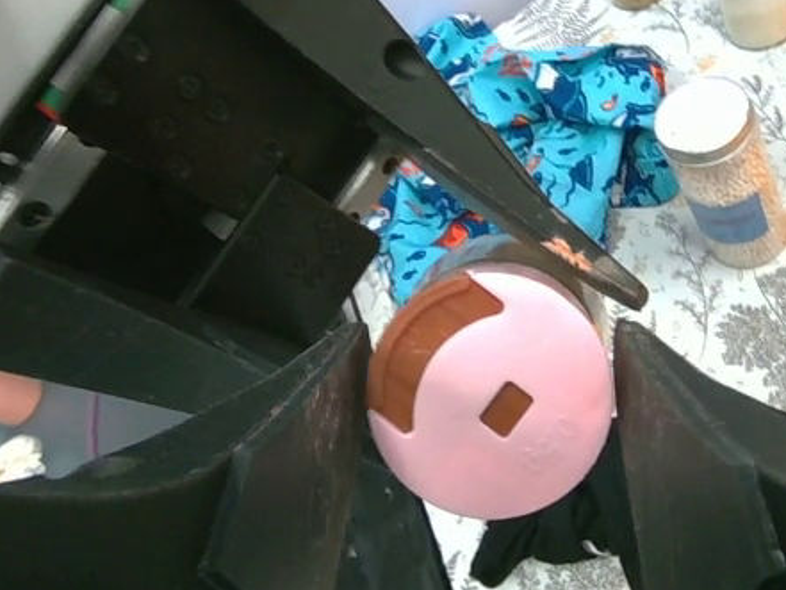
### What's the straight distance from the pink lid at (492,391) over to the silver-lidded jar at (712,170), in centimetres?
32.1 cm

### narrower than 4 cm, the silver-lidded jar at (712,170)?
No

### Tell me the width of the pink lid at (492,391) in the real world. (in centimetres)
4.6 cm

